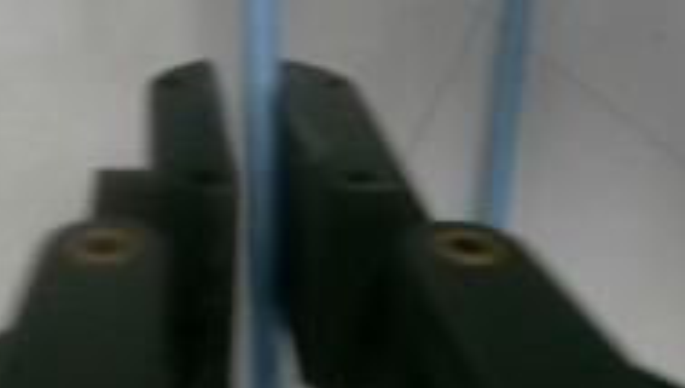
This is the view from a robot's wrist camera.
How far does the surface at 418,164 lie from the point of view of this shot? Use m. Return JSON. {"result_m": 0.150}
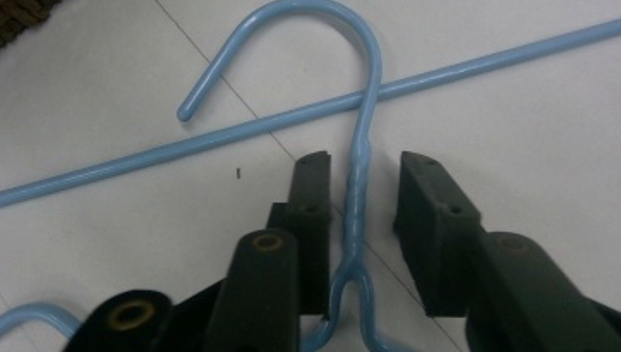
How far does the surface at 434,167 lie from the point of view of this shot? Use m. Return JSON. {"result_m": 0.084}
